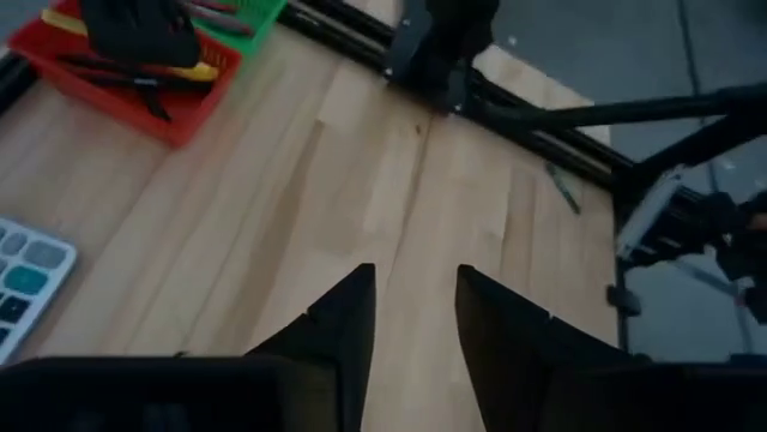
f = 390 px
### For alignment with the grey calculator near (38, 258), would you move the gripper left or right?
left

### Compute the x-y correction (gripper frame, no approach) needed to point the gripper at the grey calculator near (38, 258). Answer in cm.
left by 28.1 centimetres, then down by 7.5 centimetres

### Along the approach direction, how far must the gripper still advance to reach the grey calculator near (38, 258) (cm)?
17.3 centimetres

